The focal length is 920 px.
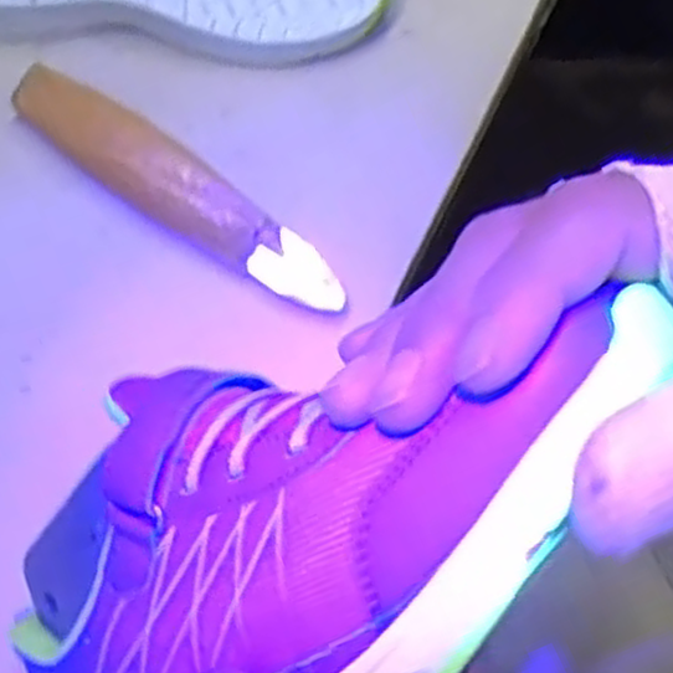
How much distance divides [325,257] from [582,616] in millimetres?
216

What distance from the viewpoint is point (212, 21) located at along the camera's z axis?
412mm

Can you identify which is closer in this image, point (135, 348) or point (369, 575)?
point (369, 575)

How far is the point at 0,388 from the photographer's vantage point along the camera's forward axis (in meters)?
0.364

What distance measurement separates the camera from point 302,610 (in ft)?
0.713

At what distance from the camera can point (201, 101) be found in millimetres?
405

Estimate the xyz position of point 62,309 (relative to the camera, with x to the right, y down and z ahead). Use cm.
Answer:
(-11.3, -1.1, 37.6)

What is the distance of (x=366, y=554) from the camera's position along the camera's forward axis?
20.4 centimetres

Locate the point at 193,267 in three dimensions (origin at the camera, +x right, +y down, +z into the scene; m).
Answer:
(-0.060, -0.029, 0.380)

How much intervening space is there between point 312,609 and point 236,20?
289 mm

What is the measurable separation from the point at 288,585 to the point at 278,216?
199 millimetres

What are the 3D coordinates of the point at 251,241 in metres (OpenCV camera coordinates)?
(-0.034, -0.038, 0.369)

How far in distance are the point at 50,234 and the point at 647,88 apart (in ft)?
3.474

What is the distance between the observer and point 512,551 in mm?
185

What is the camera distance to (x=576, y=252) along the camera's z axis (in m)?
0.188

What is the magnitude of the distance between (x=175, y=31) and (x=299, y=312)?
0.143 metres

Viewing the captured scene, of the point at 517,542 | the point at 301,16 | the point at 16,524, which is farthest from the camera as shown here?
the point at 301,16

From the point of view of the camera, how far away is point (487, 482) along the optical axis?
0.634 feet

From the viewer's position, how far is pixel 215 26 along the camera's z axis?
41.1 centimetres

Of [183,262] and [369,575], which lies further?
[183,262]

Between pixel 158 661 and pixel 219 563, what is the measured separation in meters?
0.037

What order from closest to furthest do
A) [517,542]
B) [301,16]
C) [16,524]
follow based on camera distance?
1. [517,542]
2. [16,524]
3. [301,16]

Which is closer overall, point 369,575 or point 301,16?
point 369,575
